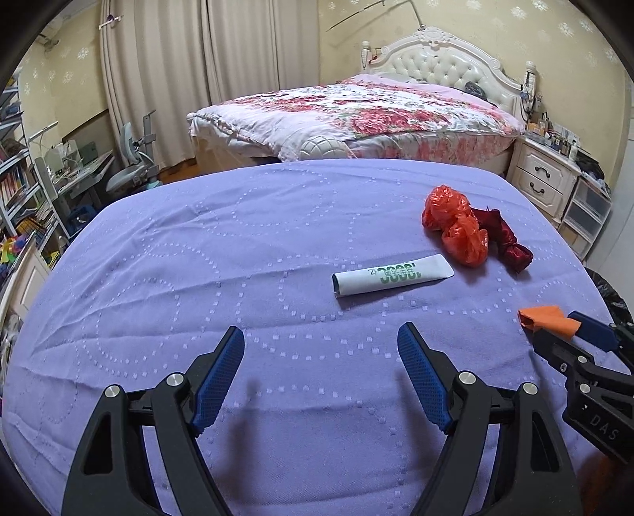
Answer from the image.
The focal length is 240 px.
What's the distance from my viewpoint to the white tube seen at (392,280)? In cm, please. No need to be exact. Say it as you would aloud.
sixteen centimetres
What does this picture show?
Black gripper jaws with blue pads reach over a cloth-covered surface holding a tube and some crumpled items, in a bedroom with a large bed behind.
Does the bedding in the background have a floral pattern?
Yes, it does.
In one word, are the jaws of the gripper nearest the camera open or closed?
Open
